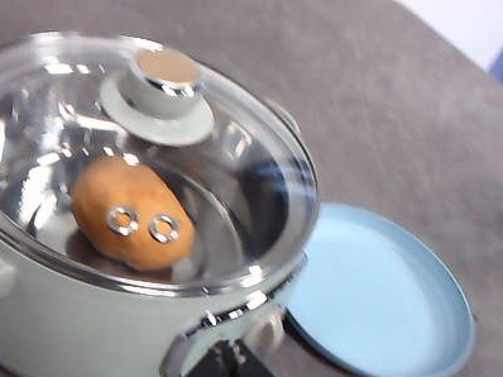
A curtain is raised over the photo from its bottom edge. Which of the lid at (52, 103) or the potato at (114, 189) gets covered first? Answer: the potato
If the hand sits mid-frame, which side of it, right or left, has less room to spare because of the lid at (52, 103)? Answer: left
